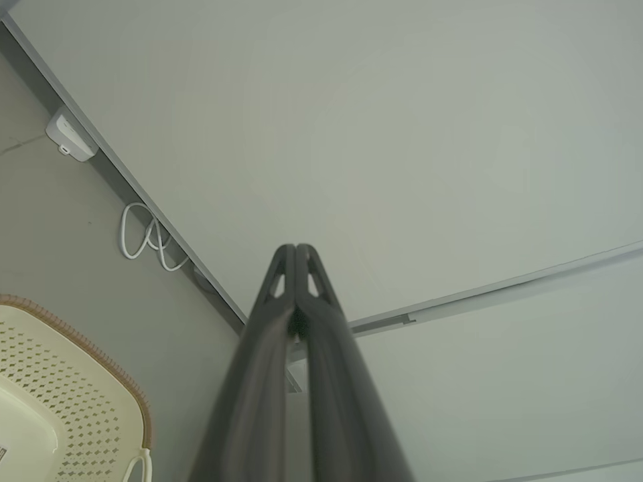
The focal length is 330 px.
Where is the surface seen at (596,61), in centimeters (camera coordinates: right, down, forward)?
(46.8, -30.5, 54.7)

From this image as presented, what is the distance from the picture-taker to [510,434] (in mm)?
1265

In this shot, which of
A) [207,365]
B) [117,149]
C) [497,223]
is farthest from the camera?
[207,365]

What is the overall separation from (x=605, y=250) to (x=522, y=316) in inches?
9.89

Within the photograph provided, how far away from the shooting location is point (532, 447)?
4.342ft

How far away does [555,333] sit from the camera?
0.932 metres

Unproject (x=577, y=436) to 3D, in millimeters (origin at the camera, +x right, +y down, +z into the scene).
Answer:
(973, 745, 1266)

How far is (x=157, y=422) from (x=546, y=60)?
3.182 ft

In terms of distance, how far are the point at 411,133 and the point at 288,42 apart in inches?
10.82

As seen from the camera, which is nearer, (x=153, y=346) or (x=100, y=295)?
(x=100, y=295)

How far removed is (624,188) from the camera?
68.2 cm

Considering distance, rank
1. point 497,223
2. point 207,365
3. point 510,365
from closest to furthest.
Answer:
point 497,223
point 207,365
point 510,365

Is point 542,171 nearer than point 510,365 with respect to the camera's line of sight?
Yes

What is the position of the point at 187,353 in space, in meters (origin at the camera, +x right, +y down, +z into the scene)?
(-0.318, 0.269, 0.768)

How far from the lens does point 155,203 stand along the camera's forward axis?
0.710 meters

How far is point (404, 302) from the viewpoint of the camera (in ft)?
2.885

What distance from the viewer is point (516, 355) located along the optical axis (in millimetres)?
993

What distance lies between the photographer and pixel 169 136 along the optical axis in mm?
621

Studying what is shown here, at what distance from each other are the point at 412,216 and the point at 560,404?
958 millimetres

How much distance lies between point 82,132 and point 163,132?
18.1 centimetres

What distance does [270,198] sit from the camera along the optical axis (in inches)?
27.60

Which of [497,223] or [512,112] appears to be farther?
[497,223]

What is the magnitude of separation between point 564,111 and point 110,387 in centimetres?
86.6
